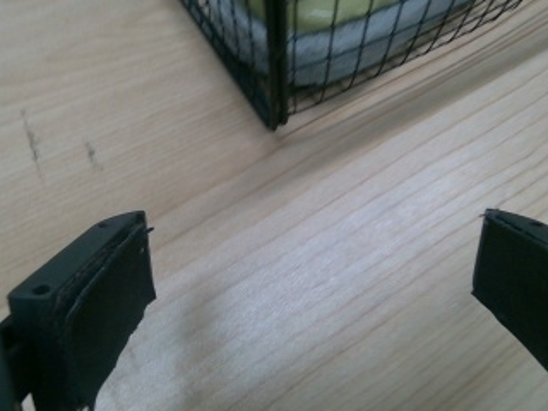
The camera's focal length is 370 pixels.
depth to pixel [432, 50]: 0.170 metres
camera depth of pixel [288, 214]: 0.138 metres
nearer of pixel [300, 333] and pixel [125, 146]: pixel [300, 333]
